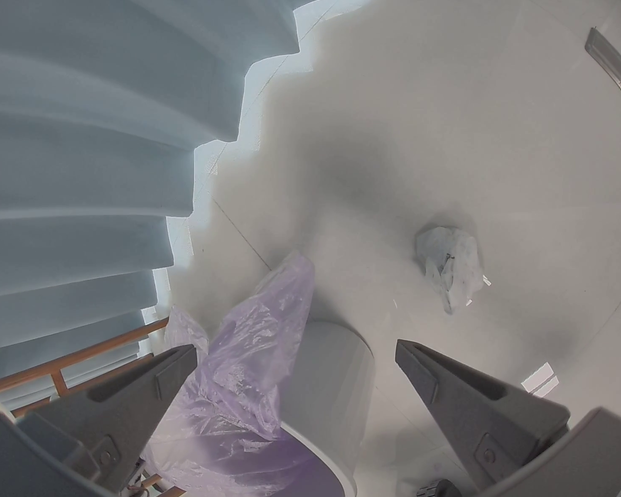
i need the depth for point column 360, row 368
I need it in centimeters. 29.0 cm, roughly.
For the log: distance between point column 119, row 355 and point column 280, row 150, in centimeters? Roughly 91.8 cm in a straight line.
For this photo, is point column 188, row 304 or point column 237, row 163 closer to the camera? That would be point column 237, row 163.
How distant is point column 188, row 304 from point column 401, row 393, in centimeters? 57.4 cm or so.
